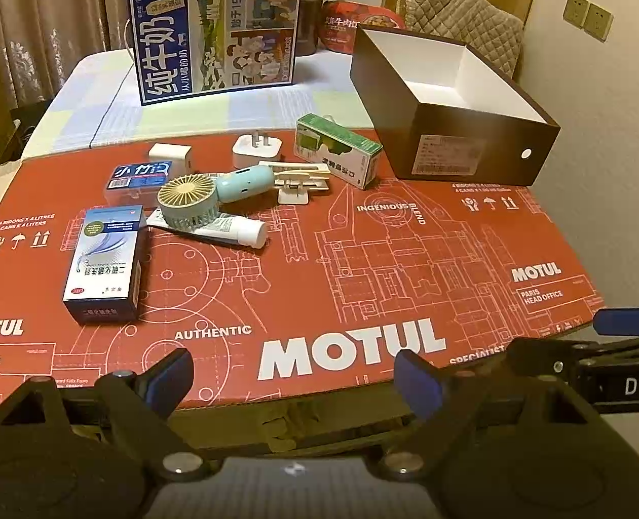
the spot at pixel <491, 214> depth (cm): 48
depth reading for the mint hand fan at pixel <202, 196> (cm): 36
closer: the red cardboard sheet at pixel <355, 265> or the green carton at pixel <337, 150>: red cardboard sheet
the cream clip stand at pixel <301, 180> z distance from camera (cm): 42
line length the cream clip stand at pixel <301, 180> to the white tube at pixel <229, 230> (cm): 11
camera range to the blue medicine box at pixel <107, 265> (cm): 30
